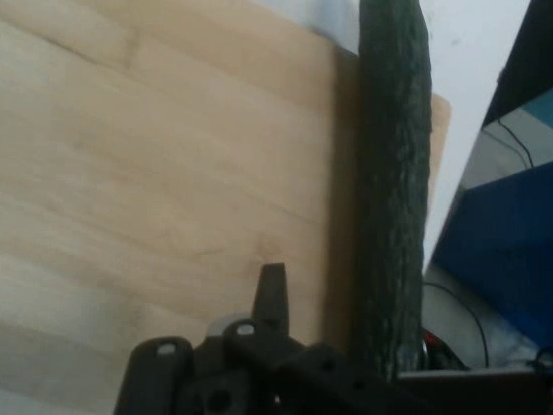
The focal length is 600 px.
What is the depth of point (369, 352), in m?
0.273
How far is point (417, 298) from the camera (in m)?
0.284
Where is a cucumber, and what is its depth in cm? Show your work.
Location: (393, 156)
Endpoints: (358, 169), (429, 171)
Size in the image = √((429 − 358)² + (171 − 169)²) = 71 px
Real size ≈ 3.5 cm
Distance from the camera = focal length × real size ÷ size in the image = 600 × 3.5 ÷ 71 = 29.6 cm
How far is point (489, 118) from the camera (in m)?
1.101
